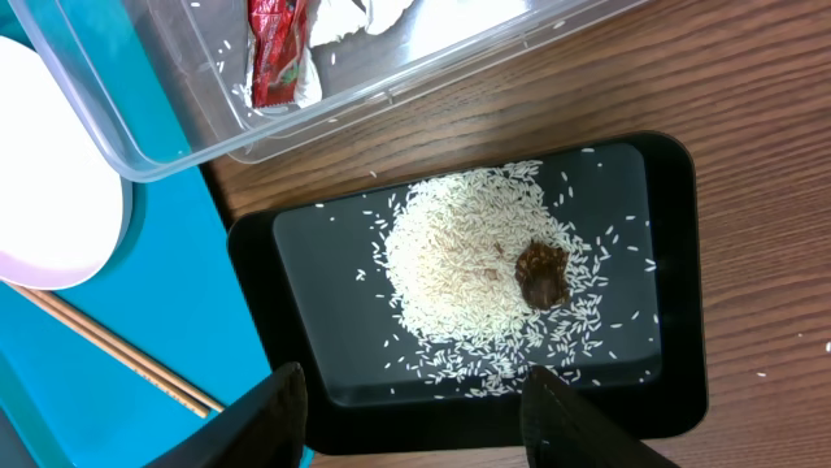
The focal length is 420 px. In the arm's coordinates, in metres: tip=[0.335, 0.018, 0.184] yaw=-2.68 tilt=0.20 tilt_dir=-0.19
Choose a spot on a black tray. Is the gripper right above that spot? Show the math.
Black tray: at (325, 323)
Spot straight below the gripper: (458, 200)
Gap right in the picture ≈ -0.095 m
Gap up in the picture ≈ -0.100 m
Picture right, in the arm's axes = (cos(yaw), sin(yaw)) = (cos(-2.68), sin(-2.68)) = (-0.895, -0.445)
Picture up, in the arm's axes = (-sin(yaw), cos(yaw)) = (0.445, -0.895)
Move = gap right × picture right + gap up × picture up = -0.095 × (-0.895, -0.445) + (-0.100) × (0.445, -0.895) = (0.041, 0.132) m
Goal = tip + move = (0.335, 0.018) + (0.041, 0.132) = (0.376, 0.150) m
Length of the move = √(0.041² + 0.132²) = 0.138 m
Lined up (within 0.02 m)? 0.138 ≥ 0.02, so no
